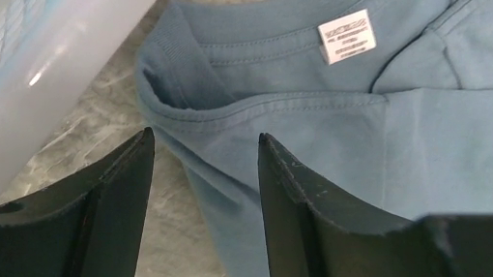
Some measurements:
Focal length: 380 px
- If the image is split into two equal columns numbered 0 and 1 from the left, which holds the slate blue-grey t-shirt at (x=416, y=122), column 0 or column 1?
- Column 1
- If you counted objects on each side of the photo's vertical midline, which side's count, left or right, would include the slate blue-grey t-shirt at (x=416, y=122)?
- Right
